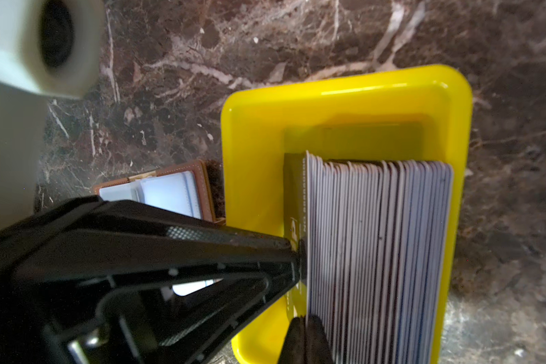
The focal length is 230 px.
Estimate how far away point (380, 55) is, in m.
0.110
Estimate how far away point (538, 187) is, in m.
0.093
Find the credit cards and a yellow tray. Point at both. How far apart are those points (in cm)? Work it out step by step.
Credit cards: pixel (378, 268), depth ~ 7.6 cm
Yellow tray: pixel (346, 88), depth ~ 7.9 cm
Difference in the image plane ~ 5.8 cm
Depth difference = 7.9 - 7.6 = 0.3 cm
Distance = sqrt(difference in the image plane**2 + depth difference**2) = sqrt(5.8**2 + 0.3**2) = 5.8 cm
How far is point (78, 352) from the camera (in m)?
0.063
